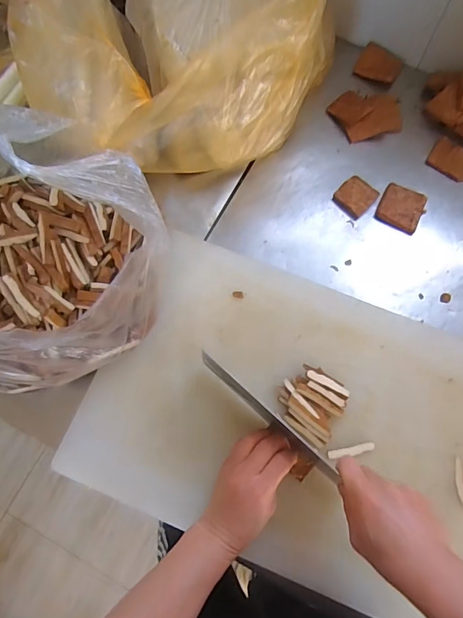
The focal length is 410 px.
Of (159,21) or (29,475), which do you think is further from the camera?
(29,475)

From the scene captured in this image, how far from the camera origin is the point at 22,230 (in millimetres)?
485

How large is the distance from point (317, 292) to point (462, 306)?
7.96 inches

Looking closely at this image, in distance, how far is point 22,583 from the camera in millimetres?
1140

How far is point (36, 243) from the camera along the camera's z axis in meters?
0.48

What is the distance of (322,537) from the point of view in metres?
0.48

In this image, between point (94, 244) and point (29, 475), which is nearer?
point (94, 244)

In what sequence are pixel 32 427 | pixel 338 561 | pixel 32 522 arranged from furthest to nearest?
pixel 32 522
pixel 32 427
pixel 338 561

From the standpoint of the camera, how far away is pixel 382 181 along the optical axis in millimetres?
628

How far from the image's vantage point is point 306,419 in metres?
0.50

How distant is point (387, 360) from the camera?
539 millimetres

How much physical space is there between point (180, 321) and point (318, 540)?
308mm

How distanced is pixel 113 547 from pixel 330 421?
99.3 cm

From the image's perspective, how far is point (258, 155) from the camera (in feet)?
2.00

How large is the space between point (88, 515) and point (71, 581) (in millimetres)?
169

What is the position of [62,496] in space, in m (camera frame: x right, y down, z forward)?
(-0.491, 0.543, 1.202)

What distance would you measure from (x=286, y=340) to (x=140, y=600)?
1.051 ft

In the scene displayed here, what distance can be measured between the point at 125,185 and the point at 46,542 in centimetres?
120.0

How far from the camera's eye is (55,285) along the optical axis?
471mm

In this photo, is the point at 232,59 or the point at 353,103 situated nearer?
the point at 232,59

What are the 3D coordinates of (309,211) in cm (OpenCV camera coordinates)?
(11.6, -14.4, 61.4)

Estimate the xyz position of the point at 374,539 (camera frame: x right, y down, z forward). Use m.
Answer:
(0.126, 0.205, 0.367)

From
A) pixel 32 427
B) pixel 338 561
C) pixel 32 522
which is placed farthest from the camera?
pixel 32 522
